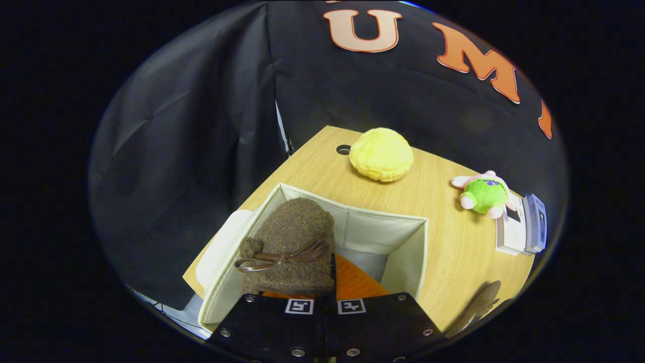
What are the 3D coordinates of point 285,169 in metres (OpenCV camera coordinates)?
(-0.125, -0.067, 0.493)

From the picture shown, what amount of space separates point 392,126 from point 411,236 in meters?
0.584

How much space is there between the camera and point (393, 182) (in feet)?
1.392

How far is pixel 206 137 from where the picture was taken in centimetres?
54.3

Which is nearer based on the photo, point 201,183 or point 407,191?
point 407,191

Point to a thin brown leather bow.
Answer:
(308,255)

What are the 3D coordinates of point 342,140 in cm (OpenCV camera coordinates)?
(5.9, -20.0, 58.0)

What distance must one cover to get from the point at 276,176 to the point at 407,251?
41.1cm

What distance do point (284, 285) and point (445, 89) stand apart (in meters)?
0.708

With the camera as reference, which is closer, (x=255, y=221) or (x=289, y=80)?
(x=255, y=221)

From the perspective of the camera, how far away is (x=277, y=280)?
9.4 cm

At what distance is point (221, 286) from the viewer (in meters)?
0.117

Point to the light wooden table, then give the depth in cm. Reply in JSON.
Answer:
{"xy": [453, 252], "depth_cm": 26.8}

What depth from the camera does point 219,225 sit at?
0.754m

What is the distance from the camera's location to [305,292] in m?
0.088

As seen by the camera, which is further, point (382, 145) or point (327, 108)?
point (327, 108)

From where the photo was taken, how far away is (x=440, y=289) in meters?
0.215

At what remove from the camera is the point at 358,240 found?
0.807 ft

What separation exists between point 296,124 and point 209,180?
1.924 feet
